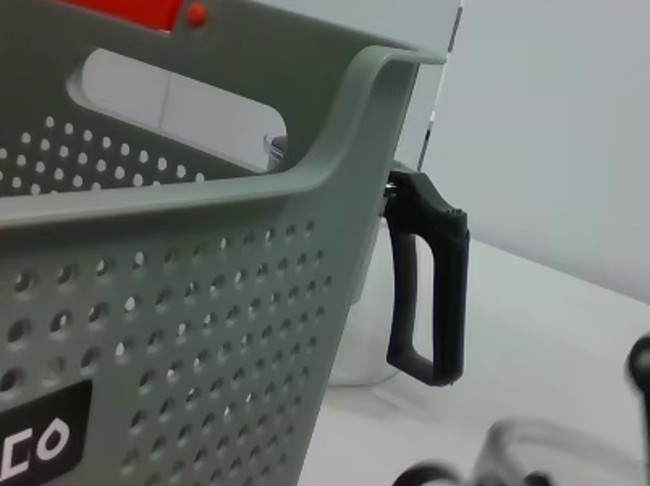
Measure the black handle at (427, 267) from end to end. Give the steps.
True span ≈ 10.5 cm
Edge pixels: (427, 176), (427, 383)
Span in the image = 383 − 176 = 207 px
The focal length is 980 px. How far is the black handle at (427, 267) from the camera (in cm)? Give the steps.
Distance from the camera = focal length × true span / span in the image = 980 × 10.5 / 207 = 49.7 cm
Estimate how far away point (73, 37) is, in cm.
41.2
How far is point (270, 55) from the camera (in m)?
0.37
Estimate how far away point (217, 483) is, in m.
0.28
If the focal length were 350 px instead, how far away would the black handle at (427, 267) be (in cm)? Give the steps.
Distance from the camera = focal length × true span / span in the image = 350 × 10.5 / 207 = 17.8 cm
